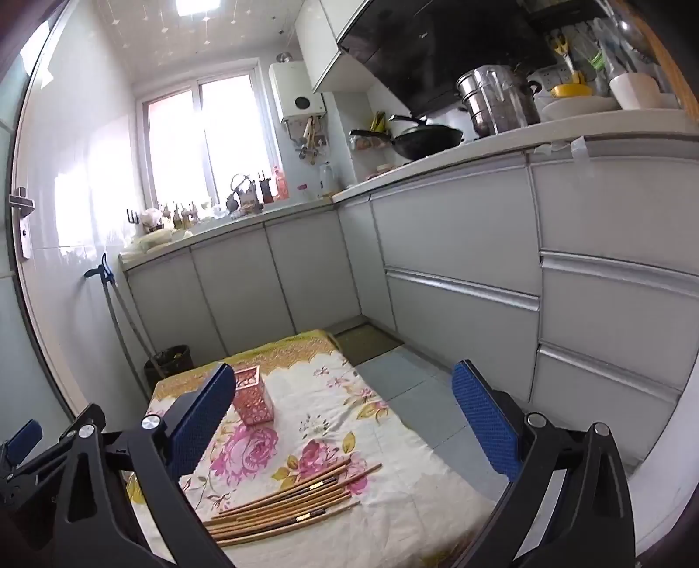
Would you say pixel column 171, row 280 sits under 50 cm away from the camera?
no
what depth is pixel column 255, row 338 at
137.3 cm
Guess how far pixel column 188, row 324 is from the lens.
122.1 cm
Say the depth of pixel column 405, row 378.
103.1 cm
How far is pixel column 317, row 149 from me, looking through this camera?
182.9 cm
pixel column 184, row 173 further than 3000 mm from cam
no
